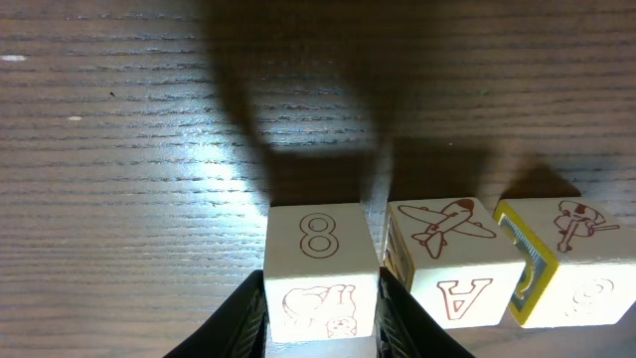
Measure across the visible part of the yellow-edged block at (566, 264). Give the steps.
Real span ≈ 4.0 cm
Edges: (564, 198), (569, 325)
Apparent span = √((569 - 564)² + (325 - 198)²) = 127 px
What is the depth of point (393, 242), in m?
0.102
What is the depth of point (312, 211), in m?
0.102
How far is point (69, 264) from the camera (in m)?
0.114
